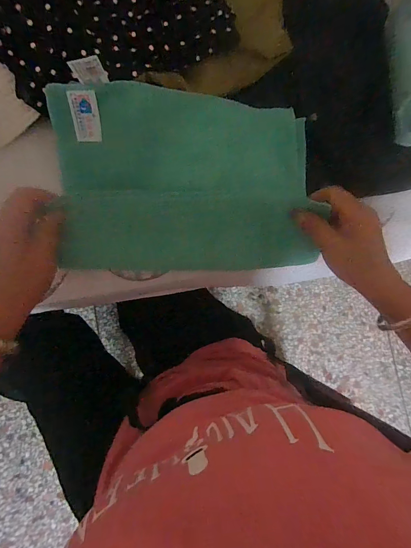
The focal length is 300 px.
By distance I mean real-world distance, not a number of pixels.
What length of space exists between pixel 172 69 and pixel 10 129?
20.6cm

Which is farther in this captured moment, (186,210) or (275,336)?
(275,336)

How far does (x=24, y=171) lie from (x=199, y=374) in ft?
1.15

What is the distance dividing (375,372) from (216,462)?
3.191 feet

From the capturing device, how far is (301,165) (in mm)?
397

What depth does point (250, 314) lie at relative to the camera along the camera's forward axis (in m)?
0.95

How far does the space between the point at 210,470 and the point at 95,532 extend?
0.268 ft

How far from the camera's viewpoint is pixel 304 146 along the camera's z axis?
0.39 meters

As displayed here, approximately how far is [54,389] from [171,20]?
1.744 feet

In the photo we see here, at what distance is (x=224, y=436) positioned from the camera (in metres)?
0.22

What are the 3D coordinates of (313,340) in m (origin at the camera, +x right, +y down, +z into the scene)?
(0.346, 0.212, 0.968)

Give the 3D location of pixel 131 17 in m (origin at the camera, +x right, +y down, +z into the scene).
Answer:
(-0.082, -0.284, 0.335)

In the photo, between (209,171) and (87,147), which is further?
(209,171)

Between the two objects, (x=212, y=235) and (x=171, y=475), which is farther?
(x=212, y=235)

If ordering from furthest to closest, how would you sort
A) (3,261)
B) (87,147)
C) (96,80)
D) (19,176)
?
(19,176) > (87,147) > (96,80) > (3,261)

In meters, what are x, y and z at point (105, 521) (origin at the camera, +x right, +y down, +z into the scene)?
(-0.066, 0.162, 0.198)

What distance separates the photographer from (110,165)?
0.36m

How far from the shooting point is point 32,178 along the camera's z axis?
0.39 meters

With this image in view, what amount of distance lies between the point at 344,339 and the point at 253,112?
83.9 cm

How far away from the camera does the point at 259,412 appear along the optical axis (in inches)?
9.19

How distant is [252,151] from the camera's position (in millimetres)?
382

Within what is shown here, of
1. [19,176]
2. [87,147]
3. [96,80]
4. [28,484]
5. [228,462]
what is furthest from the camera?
[28,484]

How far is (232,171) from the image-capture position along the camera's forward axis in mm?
388
